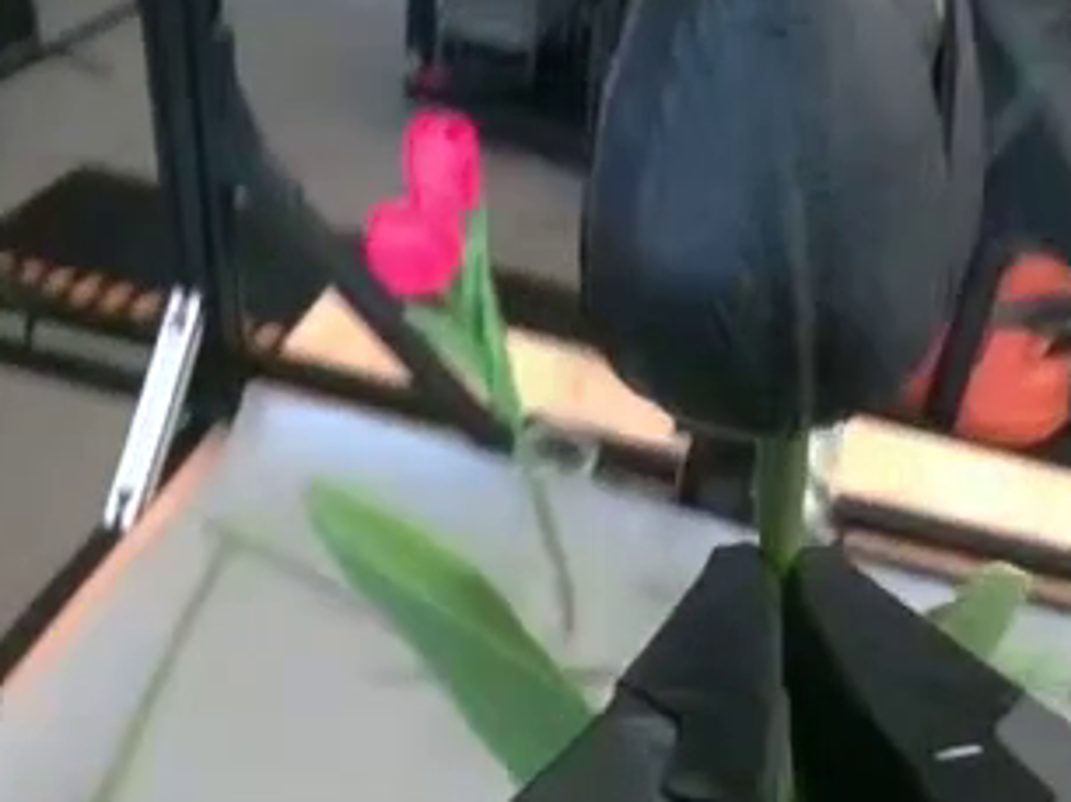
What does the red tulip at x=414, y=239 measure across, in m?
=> Around 0.042 metres.
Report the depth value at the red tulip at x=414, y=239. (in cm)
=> Around 48.5 centimetres.
